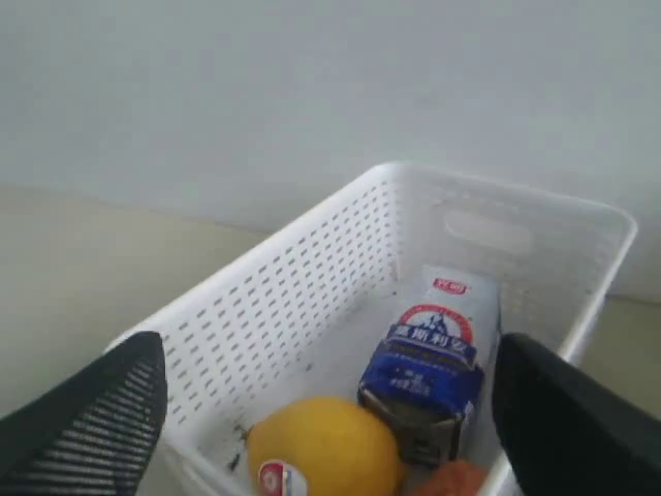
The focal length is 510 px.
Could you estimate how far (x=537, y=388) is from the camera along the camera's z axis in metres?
0.099

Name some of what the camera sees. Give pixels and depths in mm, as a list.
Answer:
- lattice basket (301, 300): 284 mm
- yellow lemon (325, 445): 198 mm
- blue-and-white milk carton (429, 362): 228 mm

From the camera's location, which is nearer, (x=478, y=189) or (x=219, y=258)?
(x=478, y=189)

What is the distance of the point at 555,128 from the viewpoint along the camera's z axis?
288mm

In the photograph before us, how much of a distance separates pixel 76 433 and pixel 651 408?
0.276 meters

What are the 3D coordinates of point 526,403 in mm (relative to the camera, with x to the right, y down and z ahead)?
(40, 35, 103)

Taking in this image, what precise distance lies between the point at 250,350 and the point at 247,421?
0.038 m

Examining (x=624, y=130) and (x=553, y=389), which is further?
(x=624, y=130)

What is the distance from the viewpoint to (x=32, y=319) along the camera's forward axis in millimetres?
364

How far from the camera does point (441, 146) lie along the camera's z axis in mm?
322

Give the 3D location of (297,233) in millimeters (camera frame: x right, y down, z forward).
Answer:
(-16, 3, 269)

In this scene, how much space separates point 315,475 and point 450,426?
61mm

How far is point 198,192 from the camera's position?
443 mm

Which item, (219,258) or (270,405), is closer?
(270,405)

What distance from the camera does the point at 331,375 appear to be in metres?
0.288

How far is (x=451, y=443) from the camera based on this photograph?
0.716ft

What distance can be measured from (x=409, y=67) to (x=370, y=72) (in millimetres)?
25

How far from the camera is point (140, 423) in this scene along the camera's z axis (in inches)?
4.14
